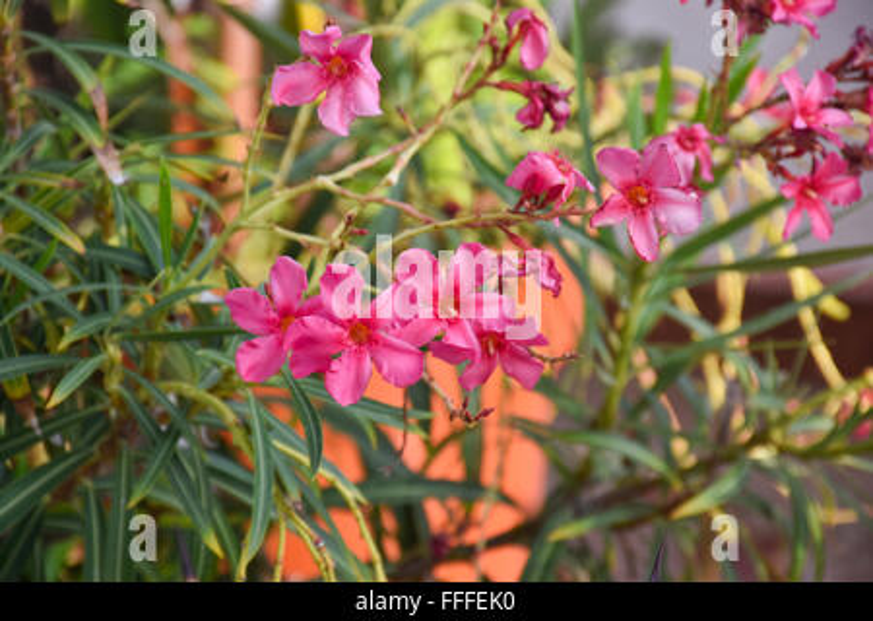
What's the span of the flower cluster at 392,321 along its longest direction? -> approx. 11.6 cm
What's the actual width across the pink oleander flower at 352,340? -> approx. 4.6 cm
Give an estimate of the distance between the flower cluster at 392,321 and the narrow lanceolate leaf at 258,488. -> approx. 12.8 cm
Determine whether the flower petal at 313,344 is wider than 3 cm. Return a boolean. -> false
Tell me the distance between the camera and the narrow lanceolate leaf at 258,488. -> approx. 56.8 cm
